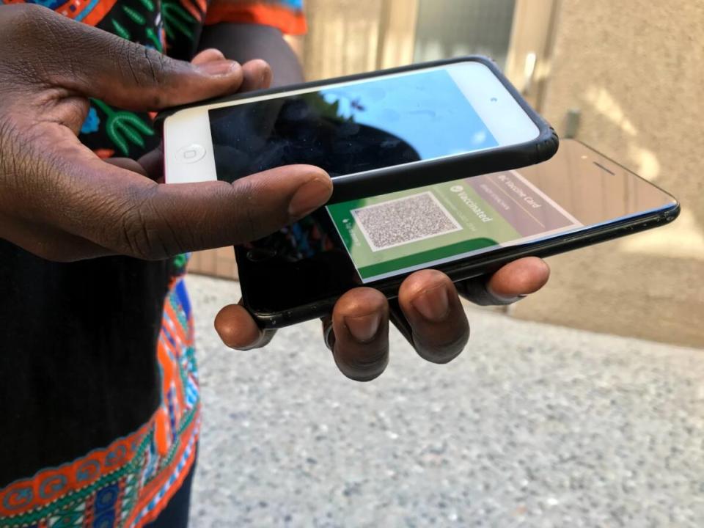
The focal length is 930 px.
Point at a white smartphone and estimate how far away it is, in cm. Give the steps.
Pixel: (364, 130)
Edges: (164, 142), (540, 119)
Size in pixels = √((540 − 164)² + (142 − 119)²) = 377 px
True size ≈ 11.8 cm
Depth = focal length × true size / size in pixels = 930 × 11.8 / 377 = 29.1 cm
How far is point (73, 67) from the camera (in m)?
0.263
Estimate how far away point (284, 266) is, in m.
0.306
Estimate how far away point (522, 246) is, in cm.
30.5
